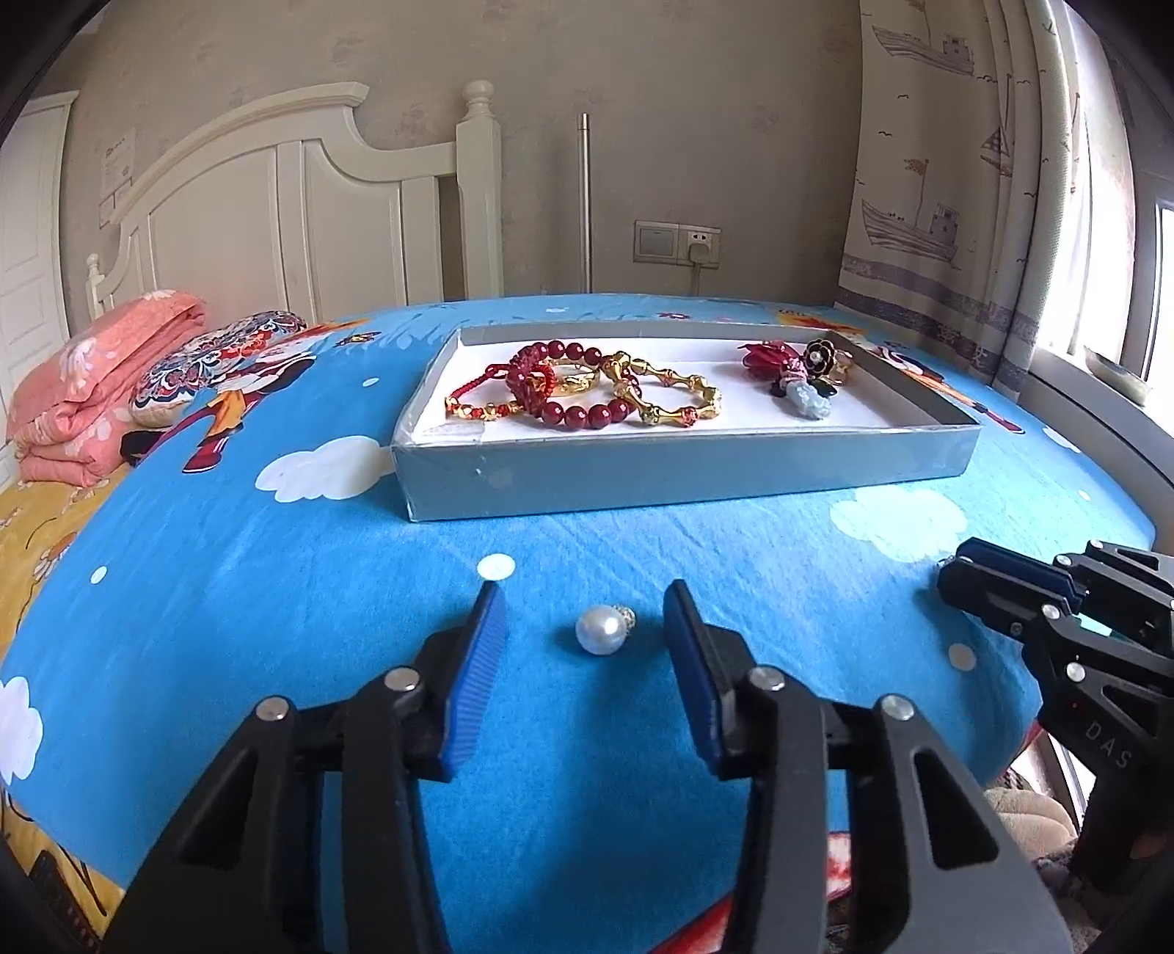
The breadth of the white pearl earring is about 1.5 cm.
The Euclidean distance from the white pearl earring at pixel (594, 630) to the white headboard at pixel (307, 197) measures 104.1 cm.
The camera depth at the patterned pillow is 48.5 cm.
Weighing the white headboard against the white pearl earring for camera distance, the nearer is the white pearl earring.
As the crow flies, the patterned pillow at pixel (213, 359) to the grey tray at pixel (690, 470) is 69.6 cm.
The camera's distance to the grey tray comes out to 16.3 cm.
